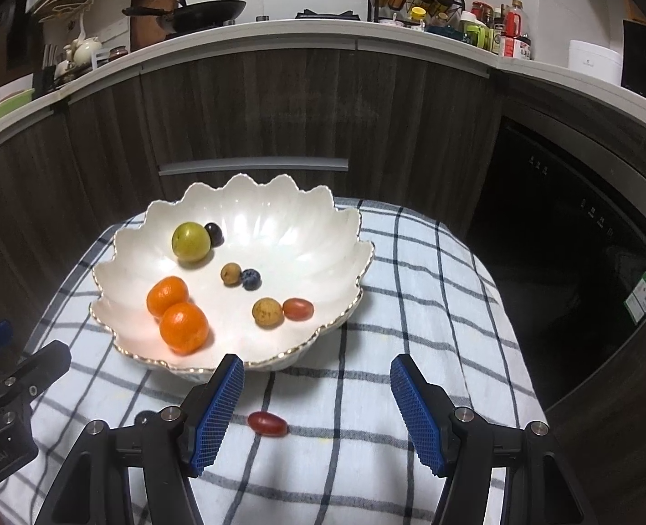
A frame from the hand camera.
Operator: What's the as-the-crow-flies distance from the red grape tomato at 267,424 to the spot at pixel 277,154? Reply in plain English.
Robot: Straight-line distance, the red grape tomato at 267,424 to the spot at pixel 277,154: 69.3 centimeters.
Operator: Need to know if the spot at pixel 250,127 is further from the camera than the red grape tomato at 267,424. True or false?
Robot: True.
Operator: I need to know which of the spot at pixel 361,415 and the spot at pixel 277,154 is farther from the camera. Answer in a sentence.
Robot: Ranking the spot at pixel 361,415 and the spot at pixel 277,154 by depth, the farther comes out as the spot at pixel 277,154.
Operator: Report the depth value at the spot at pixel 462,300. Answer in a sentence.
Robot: Looking through the camera, the spot at pixel 462,300 is about 28.4 centimeters away.
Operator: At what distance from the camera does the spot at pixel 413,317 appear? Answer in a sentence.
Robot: Along the camera's viewing axis, the spot at pixel 413,317 is 26.9 centimeters out.
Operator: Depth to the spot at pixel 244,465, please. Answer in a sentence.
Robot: Seen from the camera, the spot at pixel 244,465 lies at a depth of 15.9 centimeters.
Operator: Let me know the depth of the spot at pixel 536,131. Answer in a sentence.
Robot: The depth at the spot at pixel 536,131 is 43.1 centimeters.
